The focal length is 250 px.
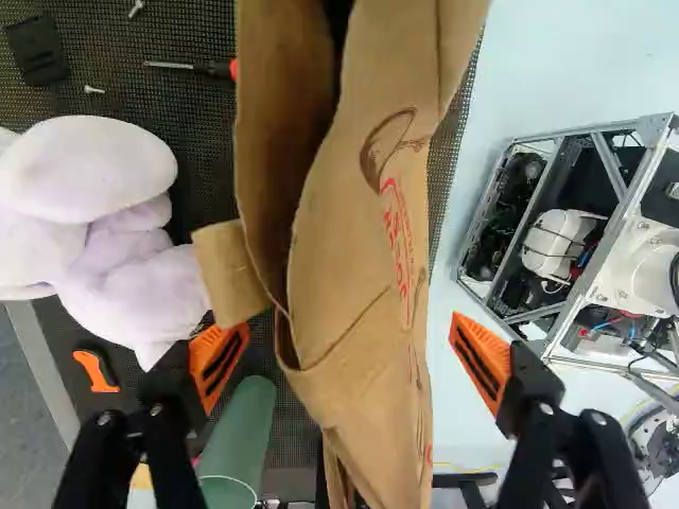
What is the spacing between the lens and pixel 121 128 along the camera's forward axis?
0.231 m

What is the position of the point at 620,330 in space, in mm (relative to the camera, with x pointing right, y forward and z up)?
(729, 657, -179)

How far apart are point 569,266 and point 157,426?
817mm

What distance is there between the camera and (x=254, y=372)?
0.441m

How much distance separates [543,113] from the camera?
0.905m

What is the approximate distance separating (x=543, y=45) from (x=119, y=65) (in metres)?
1.195

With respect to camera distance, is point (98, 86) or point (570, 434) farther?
point (98, 86)

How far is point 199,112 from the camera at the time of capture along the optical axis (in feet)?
1.002

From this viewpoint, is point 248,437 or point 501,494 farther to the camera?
point 248,437

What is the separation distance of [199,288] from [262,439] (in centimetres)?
23.7

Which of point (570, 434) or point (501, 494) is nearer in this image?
point (501, 494)

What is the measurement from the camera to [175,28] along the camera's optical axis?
0.275 m

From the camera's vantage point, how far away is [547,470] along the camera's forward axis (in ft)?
0.273

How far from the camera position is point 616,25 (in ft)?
2.656

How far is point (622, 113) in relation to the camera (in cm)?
91.2

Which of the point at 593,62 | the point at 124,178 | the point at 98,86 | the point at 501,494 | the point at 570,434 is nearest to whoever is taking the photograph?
the point at 501,494

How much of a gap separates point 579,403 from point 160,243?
6.899 feet

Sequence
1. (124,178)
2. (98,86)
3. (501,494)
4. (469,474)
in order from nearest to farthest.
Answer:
(501,494)
(124,178)
(98,86)
(469,474)

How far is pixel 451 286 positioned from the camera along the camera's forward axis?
112.5 cm

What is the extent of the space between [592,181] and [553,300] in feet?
1.084

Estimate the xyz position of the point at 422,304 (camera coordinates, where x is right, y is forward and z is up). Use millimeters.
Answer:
(99, 337, -55)

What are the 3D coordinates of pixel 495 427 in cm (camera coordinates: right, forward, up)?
(85.8, 145.2, -95.7)

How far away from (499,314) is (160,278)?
32.02 inches
